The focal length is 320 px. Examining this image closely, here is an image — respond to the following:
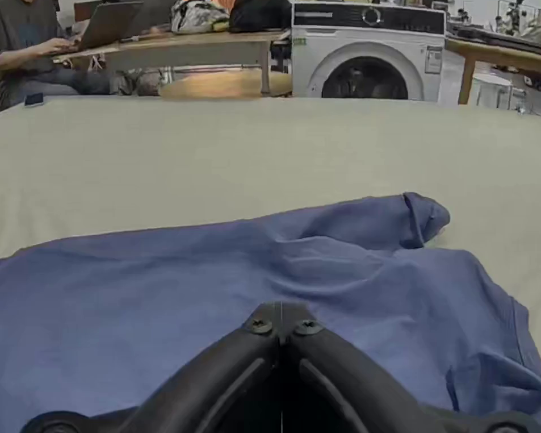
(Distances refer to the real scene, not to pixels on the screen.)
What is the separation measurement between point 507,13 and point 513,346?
6.969 metres

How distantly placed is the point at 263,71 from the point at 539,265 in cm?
115.7

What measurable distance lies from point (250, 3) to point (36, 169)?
89.9 cm

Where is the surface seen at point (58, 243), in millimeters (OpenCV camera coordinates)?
(-253, 41, 336)

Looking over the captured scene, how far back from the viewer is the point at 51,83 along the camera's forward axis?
1.165m

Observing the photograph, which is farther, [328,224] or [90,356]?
[328,224]

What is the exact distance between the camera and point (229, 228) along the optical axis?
1.159 ft

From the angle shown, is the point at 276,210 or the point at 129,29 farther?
the point at 129,29

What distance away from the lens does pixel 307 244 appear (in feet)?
1.051

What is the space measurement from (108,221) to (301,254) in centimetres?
25.4

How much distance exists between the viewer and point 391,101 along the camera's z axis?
841 mm

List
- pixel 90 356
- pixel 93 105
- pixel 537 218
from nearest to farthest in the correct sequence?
pixel 90 356 → pixel 537 218 → pixel 93 105

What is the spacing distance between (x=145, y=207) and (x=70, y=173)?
0.690 feet

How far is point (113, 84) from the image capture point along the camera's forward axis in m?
1.374

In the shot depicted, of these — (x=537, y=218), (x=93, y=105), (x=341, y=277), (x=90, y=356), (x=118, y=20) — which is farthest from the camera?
(x=118, y=20)

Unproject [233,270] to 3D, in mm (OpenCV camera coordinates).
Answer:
(-37, 53, 315)

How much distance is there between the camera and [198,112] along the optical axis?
79.7cm

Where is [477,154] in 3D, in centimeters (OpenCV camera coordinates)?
(40.3, -10.7, 53.7)

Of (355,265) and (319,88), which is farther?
(319,88)

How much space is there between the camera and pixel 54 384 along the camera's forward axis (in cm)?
20.6

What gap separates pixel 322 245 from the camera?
316 millimetres

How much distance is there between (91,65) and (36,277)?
1.393 m

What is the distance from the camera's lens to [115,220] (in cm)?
39.3
